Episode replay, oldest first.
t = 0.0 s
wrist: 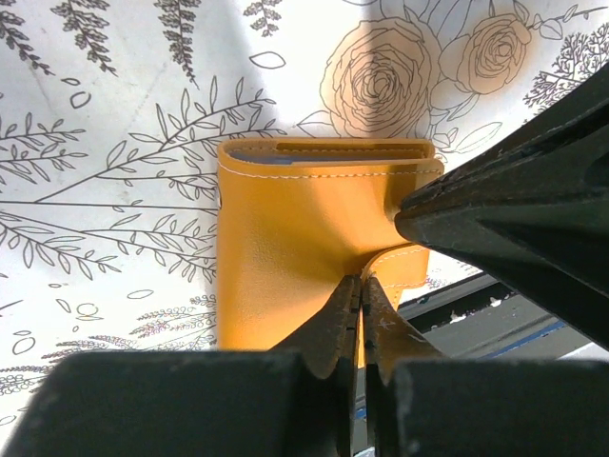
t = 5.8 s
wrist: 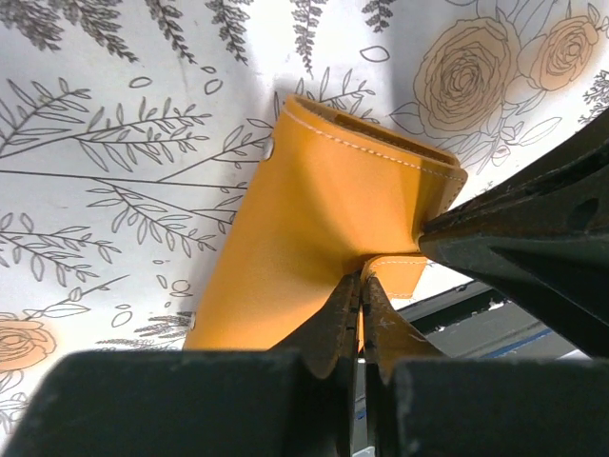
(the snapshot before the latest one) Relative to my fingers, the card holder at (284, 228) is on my left.
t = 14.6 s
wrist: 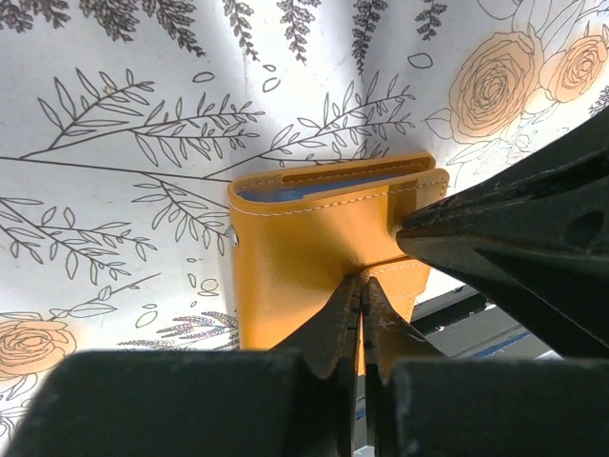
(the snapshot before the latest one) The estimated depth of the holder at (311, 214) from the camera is 13 cm.
